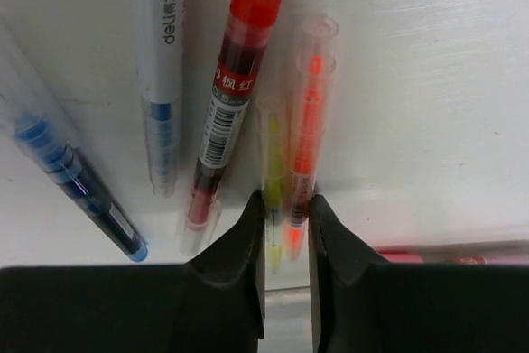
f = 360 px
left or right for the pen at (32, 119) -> left
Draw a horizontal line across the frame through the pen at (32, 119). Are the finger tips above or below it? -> below
